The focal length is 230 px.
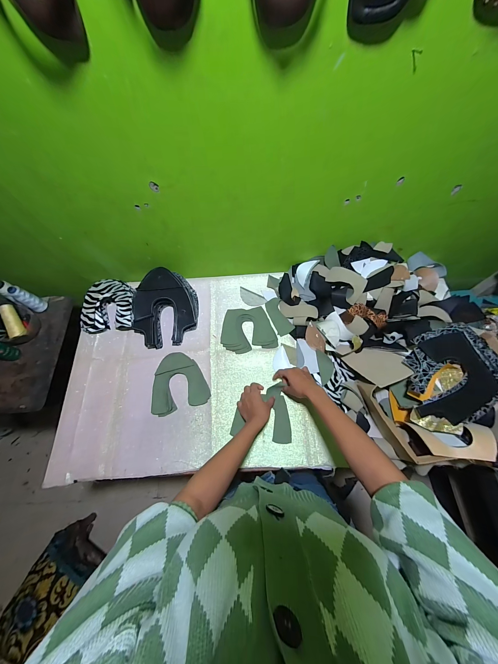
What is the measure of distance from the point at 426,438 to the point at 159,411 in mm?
660

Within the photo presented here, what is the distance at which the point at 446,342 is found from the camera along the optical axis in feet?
1.801

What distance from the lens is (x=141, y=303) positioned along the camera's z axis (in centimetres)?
74.1

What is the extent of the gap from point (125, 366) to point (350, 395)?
67.1 centimetres

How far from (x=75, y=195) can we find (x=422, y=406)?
3.124 feet

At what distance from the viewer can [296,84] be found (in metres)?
0.383

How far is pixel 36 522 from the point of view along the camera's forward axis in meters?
1.293

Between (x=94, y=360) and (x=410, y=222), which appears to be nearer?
(x=410, y=222)

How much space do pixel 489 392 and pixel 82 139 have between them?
39.14 inches

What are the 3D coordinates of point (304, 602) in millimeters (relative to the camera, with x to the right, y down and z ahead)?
(46, 221, 192)

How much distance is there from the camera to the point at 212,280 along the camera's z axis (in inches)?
32.86

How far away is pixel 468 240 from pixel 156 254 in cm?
104.2

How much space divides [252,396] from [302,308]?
31.9 centimetres

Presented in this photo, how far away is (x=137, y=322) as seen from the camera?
739 millimetres

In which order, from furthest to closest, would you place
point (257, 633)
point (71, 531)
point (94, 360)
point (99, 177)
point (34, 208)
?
point (71, 531) → point (94, 360) → point (34, 208) → point (99, 177) → point (257, 633)

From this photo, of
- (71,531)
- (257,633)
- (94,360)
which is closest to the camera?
(257,633)

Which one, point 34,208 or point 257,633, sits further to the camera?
point 34,208

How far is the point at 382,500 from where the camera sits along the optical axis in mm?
322

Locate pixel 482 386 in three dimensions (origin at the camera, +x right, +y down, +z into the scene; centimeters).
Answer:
(52.7, 12.4, 52.9)

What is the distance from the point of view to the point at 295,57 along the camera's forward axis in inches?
13.94

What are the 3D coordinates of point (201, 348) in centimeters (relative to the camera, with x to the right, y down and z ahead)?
(-15.1, 5.3, 74.6)

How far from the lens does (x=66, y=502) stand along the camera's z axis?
1.401 meters

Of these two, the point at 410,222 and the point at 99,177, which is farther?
the point at 410,222
